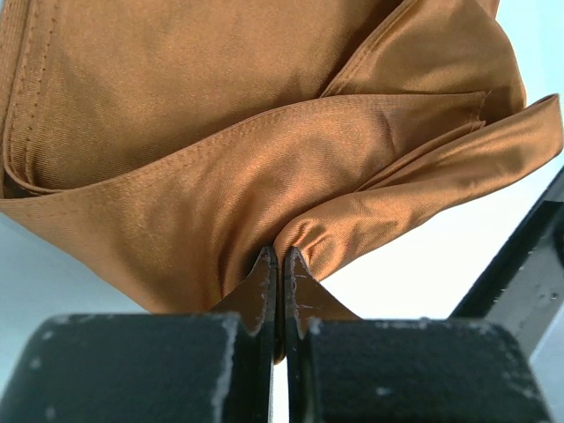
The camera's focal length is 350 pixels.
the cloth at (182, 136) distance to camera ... 12.7 cm
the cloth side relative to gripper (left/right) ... left
